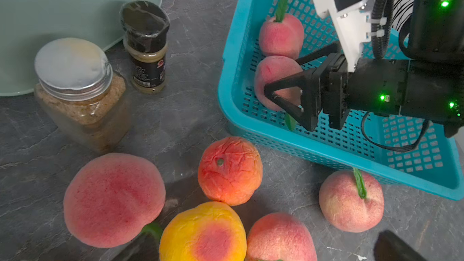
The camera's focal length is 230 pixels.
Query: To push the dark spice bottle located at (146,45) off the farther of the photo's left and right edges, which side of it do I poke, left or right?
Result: Left.
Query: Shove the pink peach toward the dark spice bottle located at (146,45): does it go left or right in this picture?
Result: Left.
